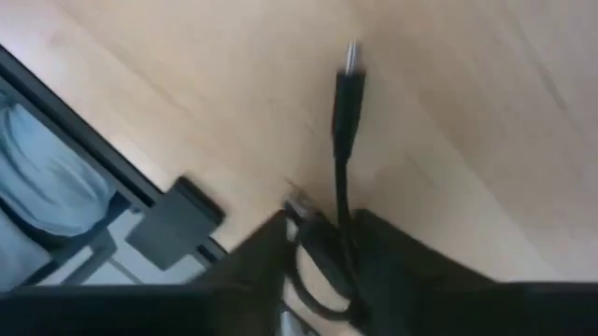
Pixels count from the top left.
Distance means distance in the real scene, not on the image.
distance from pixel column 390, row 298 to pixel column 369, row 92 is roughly 51 millimeters
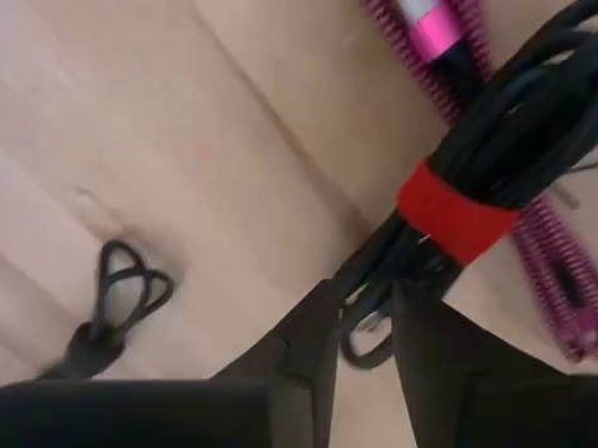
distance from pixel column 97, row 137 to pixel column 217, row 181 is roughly 45 millimeters
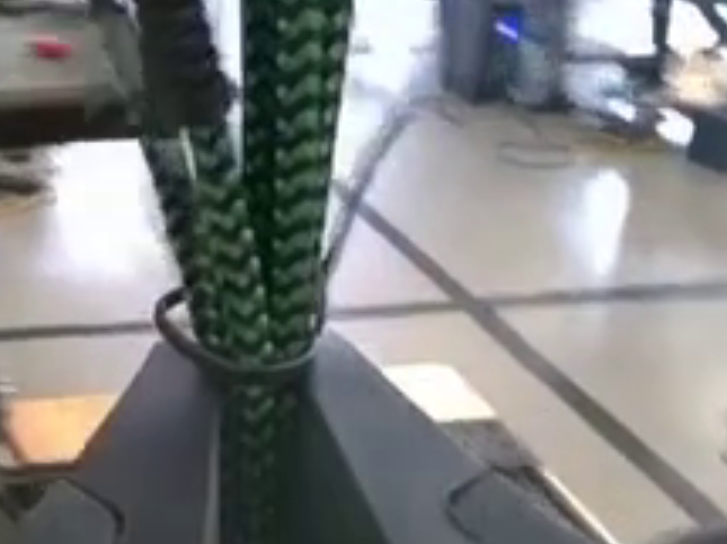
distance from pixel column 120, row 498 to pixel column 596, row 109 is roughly 5022 millimeters
